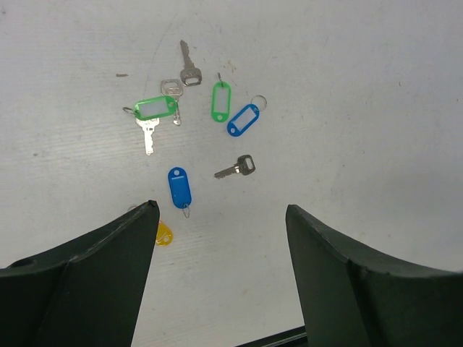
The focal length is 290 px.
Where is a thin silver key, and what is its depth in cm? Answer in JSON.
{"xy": [244, 166], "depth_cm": 35.3}
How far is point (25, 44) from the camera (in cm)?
28.9
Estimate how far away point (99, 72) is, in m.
0.307
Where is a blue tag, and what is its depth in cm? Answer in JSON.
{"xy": [247, 117], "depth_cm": 35.0}
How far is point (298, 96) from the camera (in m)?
0.369
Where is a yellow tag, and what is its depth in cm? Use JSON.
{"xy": [164, 236], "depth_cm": 32.9}
